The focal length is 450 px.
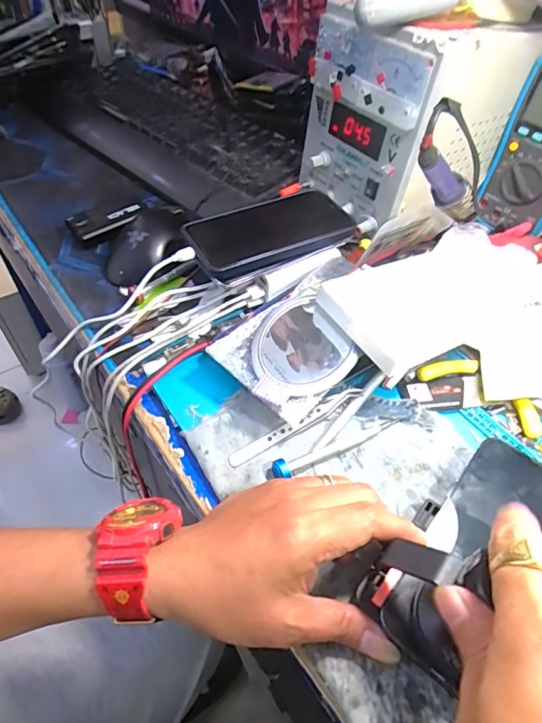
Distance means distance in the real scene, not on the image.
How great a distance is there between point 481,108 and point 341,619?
0.47m

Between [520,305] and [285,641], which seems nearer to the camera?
[285,641]

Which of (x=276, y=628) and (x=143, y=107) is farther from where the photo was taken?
(x=143, y=107)

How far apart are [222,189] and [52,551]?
1.383 ft

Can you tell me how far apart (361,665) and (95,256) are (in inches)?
17.51

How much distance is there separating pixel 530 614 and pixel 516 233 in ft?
1.56

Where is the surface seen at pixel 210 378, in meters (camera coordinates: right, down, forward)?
(-0.052, 0.015, 0.386)

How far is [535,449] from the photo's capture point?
1.169 ft

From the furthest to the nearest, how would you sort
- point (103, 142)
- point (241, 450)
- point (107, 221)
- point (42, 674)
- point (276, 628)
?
point (103, 142) → point (107, 221) → point (42, 674) → point (241, 450) → point (276, 628)

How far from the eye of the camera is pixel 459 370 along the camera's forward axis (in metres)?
0.40

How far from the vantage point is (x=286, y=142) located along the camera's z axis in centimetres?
60.0

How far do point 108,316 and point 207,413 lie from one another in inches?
5.43

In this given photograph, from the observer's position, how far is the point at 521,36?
16.01 inches

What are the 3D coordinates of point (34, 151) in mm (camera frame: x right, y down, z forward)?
(-338, -301, 648)

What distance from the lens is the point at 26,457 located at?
4.335 feet

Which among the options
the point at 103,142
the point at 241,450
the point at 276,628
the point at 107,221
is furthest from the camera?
the point at 103,142

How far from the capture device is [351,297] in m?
0.39

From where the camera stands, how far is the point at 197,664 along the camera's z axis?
48.1 cm

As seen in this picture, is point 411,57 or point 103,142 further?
point 103,142

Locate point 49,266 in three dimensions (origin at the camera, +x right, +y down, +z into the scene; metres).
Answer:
(-0.232, -0.100, 0.473)

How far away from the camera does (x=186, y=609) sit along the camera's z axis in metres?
0.25

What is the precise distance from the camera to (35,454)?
4.343ft

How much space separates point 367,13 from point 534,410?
0.35 m
